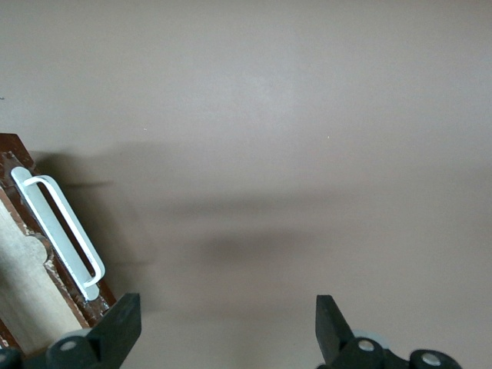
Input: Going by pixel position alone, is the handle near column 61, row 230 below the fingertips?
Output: No.
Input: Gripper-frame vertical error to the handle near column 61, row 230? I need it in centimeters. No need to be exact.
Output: Move 5 centimeters down.
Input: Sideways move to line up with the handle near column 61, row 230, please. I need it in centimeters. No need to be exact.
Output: Estimate: 26 centimeters left.
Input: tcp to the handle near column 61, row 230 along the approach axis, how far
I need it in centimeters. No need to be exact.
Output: 26 centimeters more.
